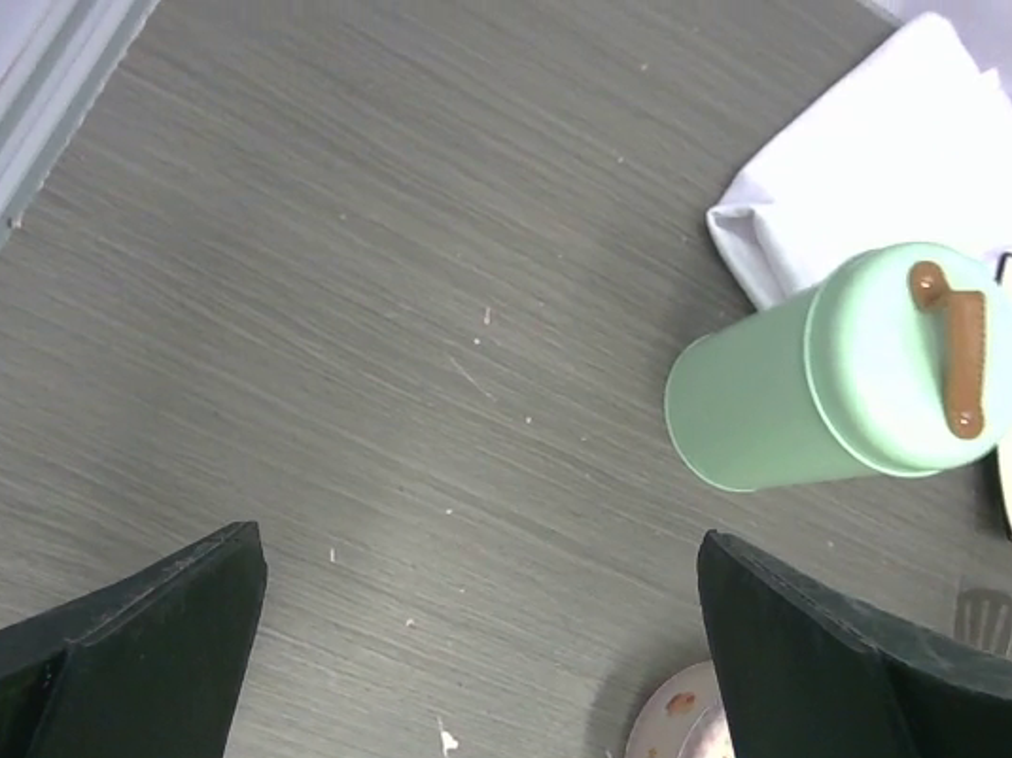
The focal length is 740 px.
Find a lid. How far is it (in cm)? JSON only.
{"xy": [916, 369], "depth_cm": 32.6}
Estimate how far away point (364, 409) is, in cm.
41.8
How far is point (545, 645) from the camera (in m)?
0.43
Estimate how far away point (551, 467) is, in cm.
44.5
